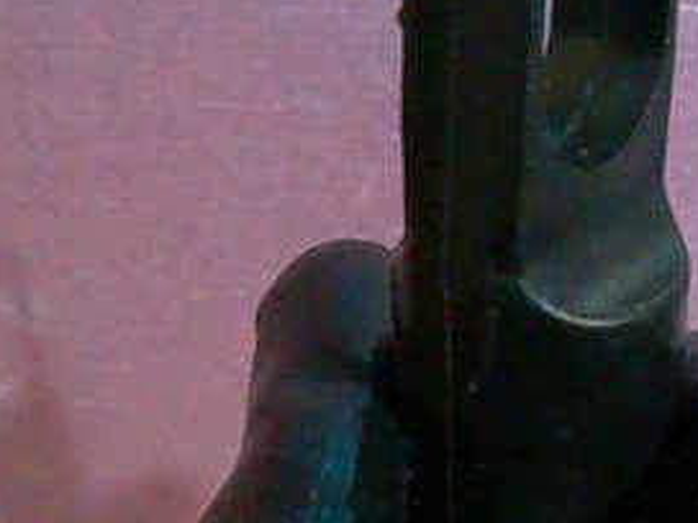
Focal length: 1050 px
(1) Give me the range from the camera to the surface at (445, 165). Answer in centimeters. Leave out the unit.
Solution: 6.4
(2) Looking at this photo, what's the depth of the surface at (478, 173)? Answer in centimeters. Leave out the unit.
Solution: 6.3
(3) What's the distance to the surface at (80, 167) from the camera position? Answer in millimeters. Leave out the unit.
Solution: 204
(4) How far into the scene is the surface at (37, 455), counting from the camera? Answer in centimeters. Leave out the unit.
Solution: 24.5
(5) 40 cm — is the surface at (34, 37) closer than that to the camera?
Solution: yes
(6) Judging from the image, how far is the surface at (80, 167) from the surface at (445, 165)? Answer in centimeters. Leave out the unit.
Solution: 15.1
